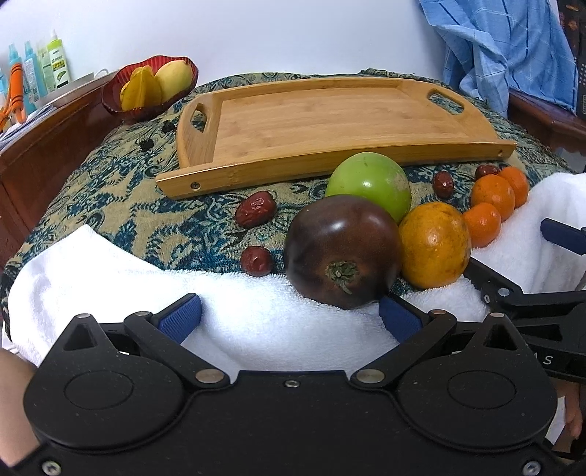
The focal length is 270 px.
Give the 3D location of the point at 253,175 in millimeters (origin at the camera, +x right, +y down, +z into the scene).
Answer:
(-32, -44, 216)

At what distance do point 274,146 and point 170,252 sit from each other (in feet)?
0.465

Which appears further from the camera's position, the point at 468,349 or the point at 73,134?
the point at 73,134

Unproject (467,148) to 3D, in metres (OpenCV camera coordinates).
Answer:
(0.179, -0.084, 0.228)

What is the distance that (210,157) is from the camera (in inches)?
9.79

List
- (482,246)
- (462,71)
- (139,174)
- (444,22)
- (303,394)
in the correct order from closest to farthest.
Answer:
1. (303,394)
2. (482,246)
3. (139,174)
4. (444,22)
5. (462,71)

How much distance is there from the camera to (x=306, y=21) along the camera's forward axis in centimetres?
59.0

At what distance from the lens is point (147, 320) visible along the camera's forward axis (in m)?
0.092

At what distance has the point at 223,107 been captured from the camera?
370mm

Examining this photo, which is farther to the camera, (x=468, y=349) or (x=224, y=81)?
(x=224, y=81)

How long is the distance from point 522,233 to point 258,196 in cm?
20.3

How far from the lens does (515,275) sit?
13.5 centimetres

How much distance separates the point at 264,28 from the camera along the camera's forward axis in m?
0.594

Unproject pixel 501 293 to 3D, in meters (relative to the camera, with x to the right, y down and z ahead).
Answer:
(0.116, 0.035, 0.115)

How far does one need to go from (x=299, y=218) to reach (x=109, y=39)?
845mm

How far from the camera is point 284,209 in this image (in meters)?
0.206

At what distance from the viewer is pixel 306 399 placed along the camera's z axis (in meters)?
0.053

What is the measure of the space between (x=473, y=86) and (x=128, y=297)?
882 millimetres

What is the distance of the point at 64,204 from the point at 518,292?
17.91 inches

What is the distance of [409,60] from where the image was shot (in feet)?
2.251

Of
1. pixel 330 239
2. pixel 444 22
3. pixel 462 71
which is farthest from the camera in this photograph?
pixel 462 71

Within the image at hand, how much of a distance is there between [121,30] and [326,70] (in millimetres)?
626

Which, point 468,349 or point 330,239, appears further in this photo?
point 330,239
